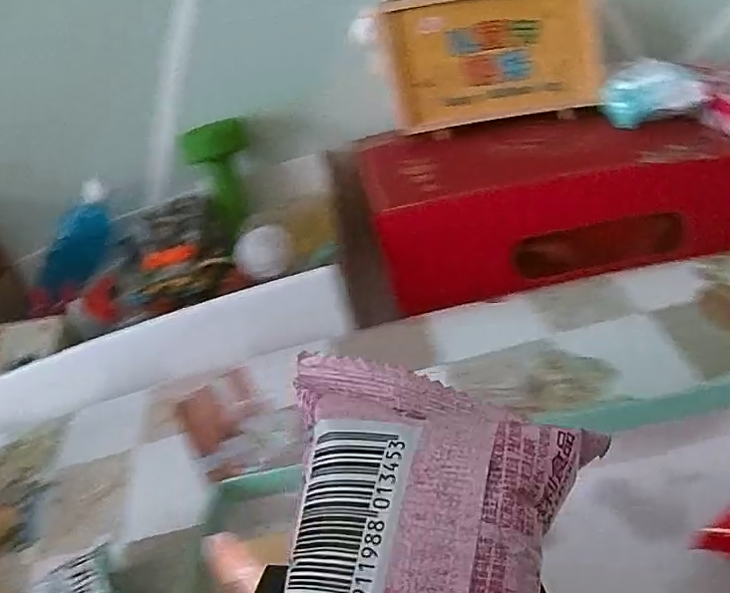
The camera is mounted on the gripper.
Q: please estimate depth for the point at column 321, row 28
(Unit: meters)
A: 0.616 meters
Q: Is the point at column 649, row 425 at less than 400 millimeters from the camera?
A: Yes
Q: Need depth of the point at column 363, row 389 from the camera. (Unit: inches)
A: 4.6 inches
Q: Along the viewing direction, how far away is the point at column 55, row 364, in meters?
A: 0.408 meters
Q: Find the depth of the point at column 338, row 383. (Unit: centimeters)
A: 11.9 centimeters
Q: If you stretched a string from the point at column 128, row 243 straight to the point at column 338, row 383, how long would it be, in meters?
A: 0.601 meters
